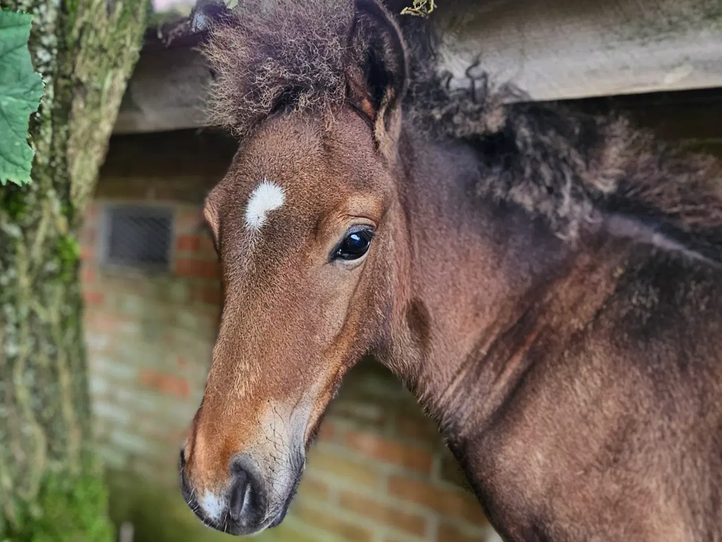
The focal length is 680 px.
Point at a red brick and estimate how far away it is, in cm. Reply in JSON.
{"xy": [438, 499], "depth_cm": 134.1}
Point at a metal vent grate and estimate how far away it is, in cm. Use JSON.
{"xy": [138, 236], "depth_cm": 183.6}
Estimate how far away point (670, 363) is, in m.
0.741
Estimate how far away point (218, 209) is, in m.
0.750
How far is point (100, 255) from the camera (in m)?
1.953
